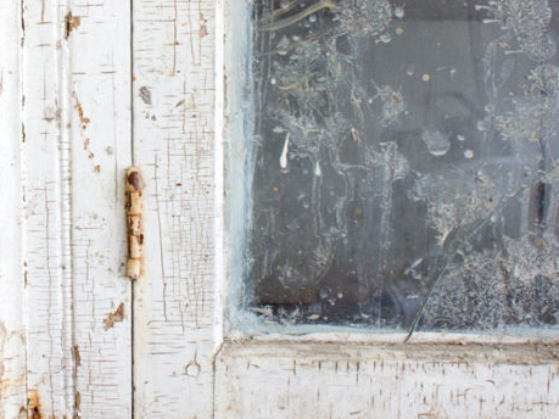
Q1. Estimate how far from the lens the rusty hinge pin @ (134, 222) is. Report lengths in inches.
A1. 24.0 inches.

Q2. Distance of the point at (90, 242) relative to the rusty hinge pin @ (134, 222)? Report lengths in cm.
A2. 2.9 centimeters.

